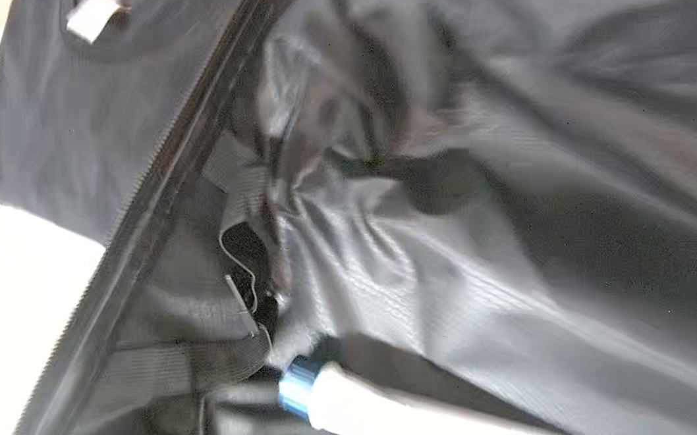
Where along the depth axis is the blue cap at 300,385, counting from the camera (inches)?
8.5
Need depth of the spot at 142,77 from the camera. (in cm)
36.7
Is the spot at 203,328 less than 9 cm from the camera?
No.
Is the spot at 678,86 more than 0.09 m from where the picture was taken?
Yes.
